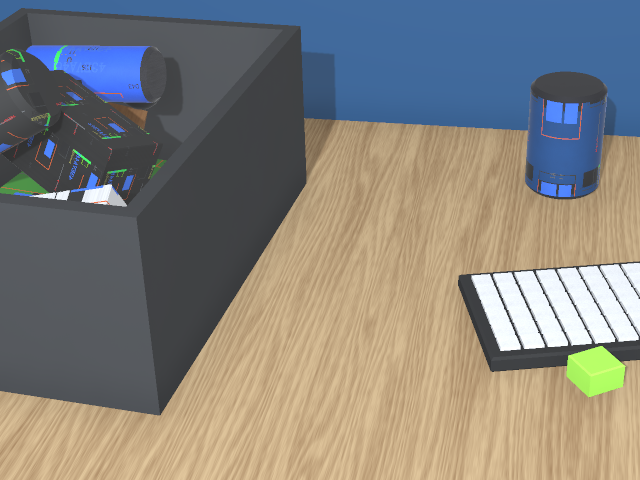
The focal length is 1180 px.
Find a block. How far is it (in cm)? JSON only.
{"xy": [595, 371], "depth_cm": 88.8}
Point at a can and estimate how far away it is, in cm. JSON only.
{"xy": [565, 134], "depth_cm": 113.8}
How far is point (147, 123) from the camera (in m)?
1.227
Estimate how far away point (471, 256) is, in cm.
108.5
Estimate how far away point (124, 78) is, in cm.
109.6
